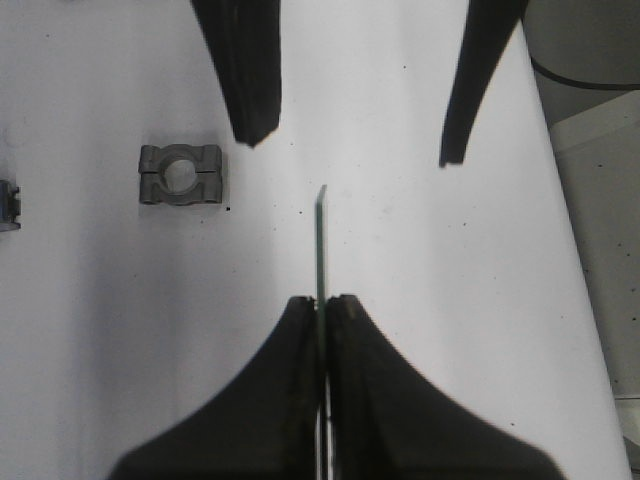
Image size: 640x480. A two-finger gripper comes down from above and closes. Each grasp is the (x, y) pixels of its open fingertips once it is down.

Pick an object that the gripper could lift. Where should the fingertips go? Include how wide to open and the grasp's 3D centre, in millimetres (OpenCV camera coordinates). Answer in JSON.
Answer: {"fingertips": [[180, 223], [185, 133]], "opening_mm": 62, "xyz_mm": [-91, -26, 324]}

